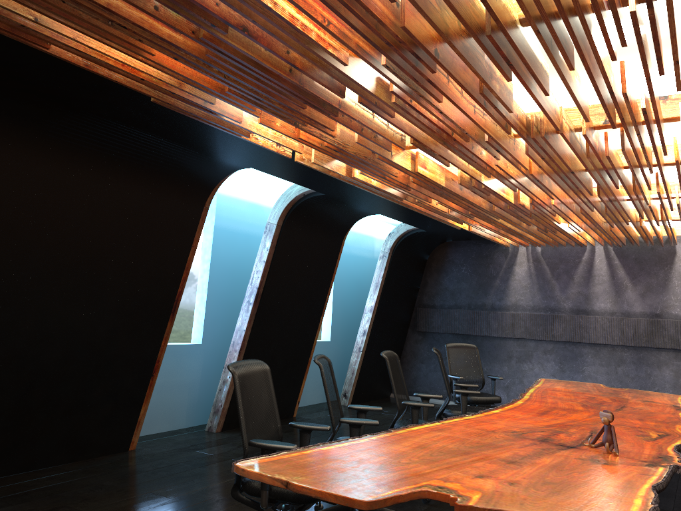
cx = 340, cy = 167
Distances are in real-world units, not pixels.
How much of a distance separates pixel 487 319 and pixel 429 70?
849 centimetres

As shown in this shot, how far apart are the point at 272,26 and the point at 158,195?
3.56 meters

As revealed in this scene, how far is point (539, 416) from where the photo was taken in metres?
4.87

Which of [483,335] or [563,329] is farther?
[483,335]

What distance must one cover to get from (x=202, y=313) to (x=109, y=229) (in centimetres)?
289

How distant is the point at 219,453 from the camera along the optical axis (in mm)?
6381

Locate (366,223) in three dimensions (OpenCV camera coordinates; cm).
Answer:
(55, 116, 1224)

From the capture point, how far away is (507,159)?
195 inches

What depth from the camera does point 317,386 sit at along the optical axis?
10234 millimetres

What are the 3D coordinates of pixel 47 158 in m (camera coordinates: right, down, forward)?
(-2.49, -0.08, 4.96)

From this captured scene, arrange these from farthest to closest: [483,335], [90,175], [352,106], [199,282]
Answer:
[483,335]
[199,282]
[90,175]
[352,106]

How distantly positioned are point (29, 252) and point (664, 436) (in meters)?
5.23

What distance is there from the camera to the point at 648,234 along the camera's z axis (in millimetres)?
8824

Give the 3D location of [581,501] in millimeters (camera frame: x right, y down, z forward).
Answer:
(1073, 1483, 2596)

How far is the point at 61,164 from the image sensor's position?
5.07 meters

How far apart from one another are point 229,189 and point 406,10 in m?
6.30

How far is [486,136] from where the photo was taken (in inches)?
177

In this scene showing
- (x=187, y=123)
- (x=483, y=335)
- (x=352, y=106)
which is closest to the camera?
(x=352, y=106)

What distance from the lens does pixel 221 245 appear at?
8.45 m

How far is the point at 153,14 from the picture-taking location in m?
2.80

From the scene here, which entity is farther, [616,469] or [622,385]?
[622,385]

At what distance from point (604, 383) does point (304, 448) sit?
807cm
